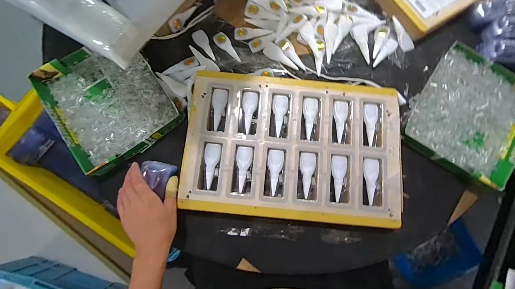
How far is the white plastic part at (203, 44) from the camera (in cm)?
49.9
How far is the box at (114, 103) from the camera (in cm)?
46.3
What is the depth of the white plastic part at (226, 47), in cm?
49.9
